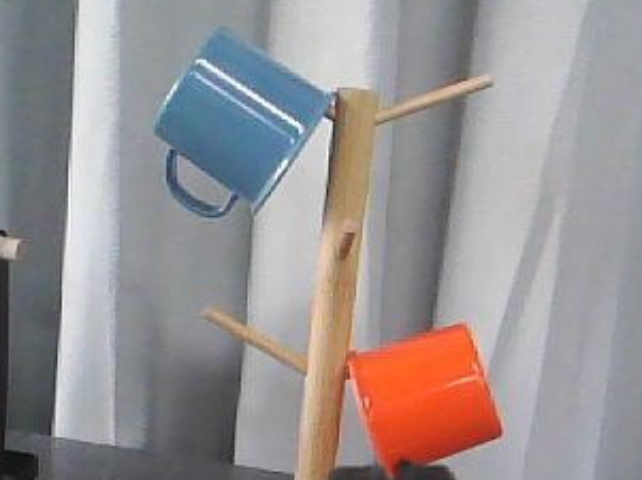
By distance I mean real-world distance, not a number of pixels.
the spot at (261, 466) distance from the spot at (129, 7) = 331 millimeters
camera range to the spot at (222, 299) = 773 millimeters
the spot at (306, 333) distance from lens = 729 millimeters
